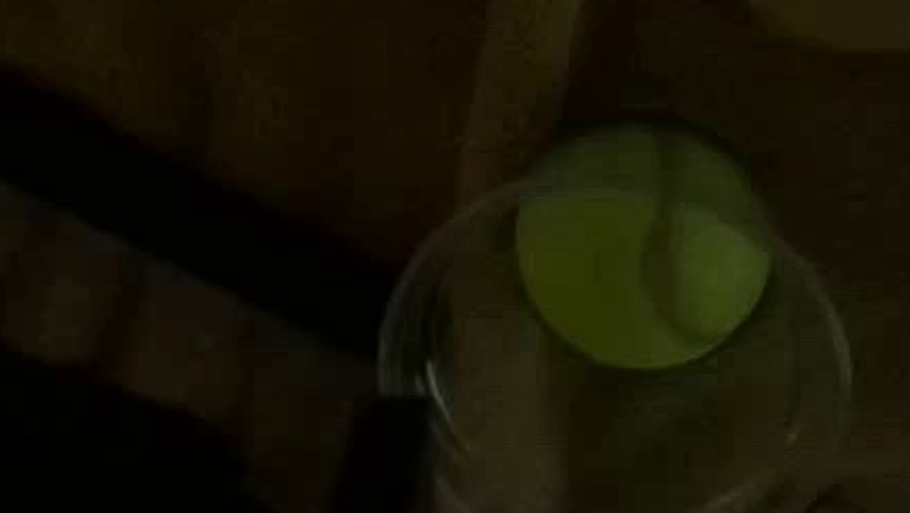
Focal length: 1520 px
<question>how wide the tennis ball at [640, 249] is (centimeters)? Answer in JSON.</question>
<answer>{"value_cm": 5.8}</answer>
